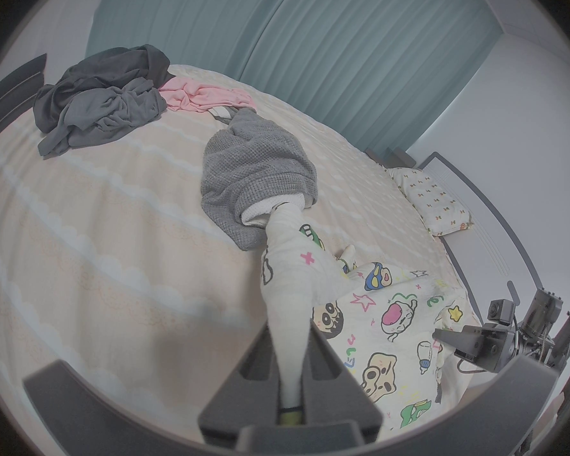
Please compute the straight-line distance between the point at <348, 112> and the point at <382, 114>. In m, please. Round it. About 0.33 m
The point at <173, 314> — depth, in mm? About 97 mm
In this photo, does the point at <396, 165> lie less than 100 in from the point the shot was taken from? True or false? True
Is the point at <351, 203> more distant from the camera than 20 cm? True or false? True
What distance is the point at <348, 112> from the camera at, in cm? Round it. About 120 cm
